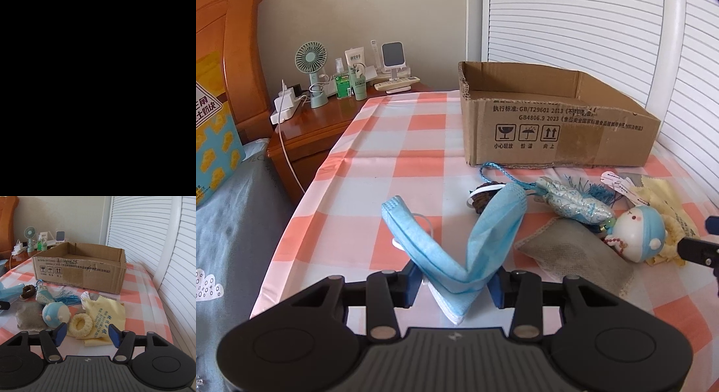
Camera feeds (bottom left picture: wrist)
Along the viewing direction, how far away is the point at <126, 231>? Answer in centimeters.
65.6 centimetres.

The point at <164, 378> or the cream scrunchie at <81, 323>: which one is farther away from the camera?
The cream scrunchie at <81, 323>.

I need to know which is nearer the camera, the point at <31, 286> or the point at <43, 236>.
The point at <31, 286>.

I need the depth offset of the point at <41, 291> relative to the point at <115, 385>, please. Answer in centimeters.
17.7 centimetres.

